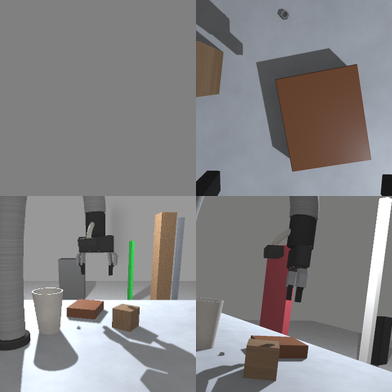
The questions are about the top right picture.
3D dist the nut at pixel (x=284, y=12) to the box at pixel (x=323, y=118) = 14.5 centimeters
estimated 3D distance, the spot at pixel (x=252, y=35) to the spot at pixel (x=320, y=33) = 9.1 centimeters
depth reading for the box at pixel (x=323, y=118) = 19.7 centimeters
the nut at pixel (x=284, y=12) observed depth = 21.3 centimeters
